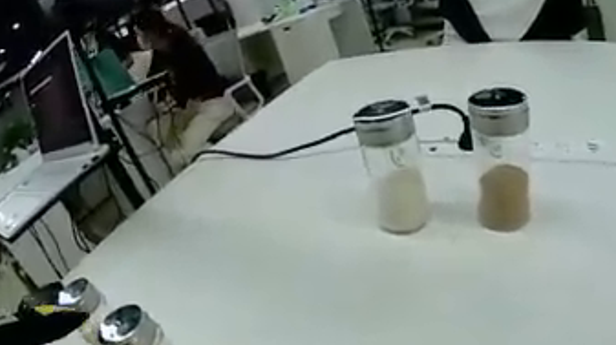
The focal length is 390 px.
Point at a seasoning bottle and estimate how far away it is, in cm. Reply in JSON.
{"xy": [386, 132], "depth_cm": 31.4}
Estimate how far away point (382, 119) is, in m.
0.316
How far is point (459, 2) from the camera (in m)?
0.924
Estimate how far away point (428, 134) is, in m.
0.518
